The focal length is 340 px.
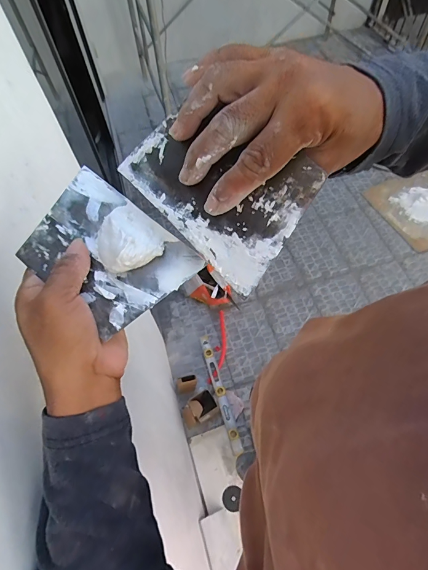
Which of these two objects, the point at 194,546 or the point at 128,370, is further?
the point at 128,370

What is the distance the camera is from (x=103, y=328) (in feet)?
0.858

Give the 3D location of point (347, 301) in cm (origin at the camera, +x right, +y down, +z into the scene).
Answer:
(88.0, 11.1, 226.3)

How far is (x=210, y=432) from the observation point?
1837mm

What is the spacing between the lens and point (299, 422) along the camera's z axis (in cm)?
31.0

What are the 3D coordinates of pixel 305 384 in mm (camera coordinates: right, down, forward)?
(92, 101, 347)

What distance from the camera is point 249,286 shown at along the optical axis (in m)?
0.228

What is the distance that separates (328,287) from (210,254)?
7.336 feet

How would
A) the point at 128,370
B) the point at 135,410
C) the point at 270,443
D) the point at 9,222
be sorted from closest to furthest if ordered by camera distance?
the point at 270,443 → the point at 9,222 → the point at 135,410 → the point at 128,370

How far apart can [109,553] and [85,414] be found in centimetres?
10.0

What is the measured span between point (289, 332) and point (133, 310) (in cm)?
199.4

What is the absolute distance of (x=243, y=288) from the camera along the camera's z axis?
230mm

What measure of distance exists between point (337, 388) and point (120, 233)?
21.7cm

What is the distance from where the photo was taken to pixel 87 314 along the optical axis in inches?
9.86

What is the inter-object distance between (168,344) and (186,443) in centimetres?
57.9

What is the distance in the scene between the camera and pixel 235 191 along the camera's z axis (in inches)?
8.57

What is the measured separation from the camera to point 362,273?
97.06 inches

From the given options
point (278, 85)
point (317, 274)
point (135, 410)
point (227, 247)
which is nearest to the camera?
point (278, 85)

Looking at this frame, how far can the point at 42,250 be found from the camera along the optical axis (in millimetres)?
289

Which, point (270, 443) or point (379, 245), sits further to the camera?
point (379, 245)

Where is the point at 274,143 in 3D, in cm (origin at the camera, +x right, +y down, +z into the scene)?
(3.5, -8.2, 20.0)

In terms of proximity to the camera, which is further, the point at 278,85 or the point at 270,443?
the point at 270,443

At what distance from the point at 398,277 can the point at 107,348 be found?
2.586 meters
